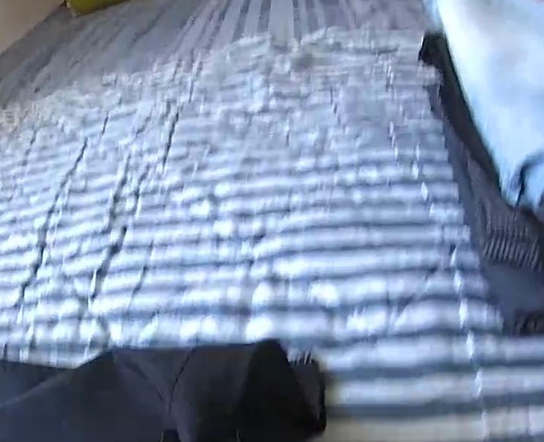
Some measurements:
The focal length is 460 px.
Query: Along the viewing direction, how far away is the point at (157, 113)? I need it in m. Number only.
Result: 0.480
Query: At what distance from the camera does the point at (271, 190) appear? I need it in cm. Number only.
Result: 34.2
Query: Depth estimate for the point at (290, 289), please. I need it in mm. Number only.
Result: 270
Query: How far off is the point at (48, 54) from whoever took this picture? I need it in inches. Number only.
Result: 35.3
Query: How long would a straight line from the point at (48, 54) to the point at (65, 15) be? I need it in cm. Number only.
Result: 49.9
